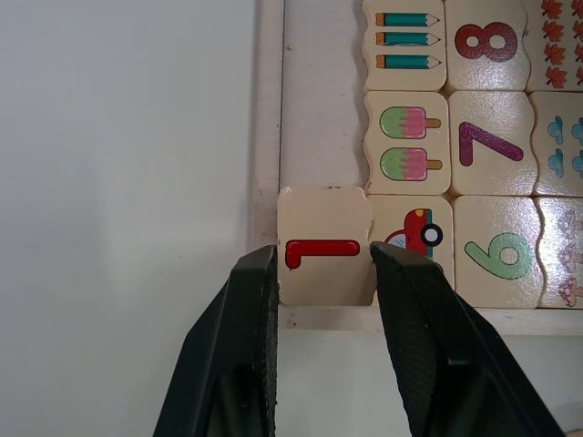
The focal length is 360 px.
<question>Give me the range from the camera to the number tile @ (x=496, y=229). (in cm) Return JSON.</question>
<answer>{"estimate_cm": 11.3}</answer>
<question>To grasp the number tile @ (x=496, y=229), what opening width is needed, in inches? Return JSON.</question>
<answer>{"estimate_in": 1.0}</answer>
